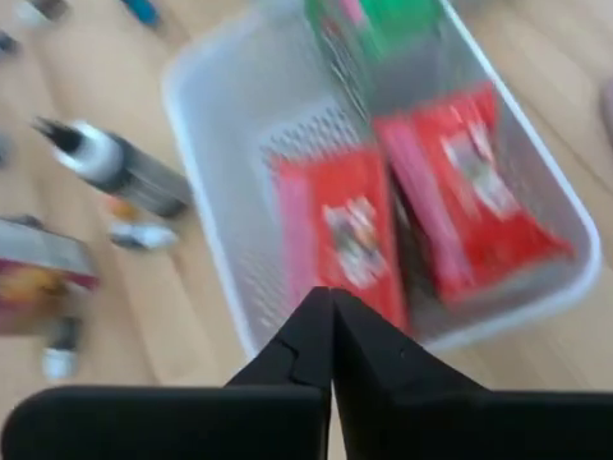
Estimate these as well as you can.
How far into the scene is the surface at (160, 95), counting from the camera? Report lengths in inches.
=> Estimated at 13.3 in.
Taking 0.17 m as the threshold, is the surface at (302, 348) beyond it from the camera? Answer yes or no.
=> no
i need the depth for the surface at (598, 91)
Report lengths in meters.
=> Depth: 0.255 m.
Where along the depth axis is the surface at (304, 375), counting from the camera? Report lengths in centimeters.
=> It's about 6.2 cm away.
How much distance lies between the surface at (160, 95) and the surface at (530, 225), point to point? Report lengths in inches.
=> Around 11.9 in, point to point.
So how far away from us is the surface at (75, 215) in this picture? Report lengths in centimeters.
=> About 33.4 cm from the camera.
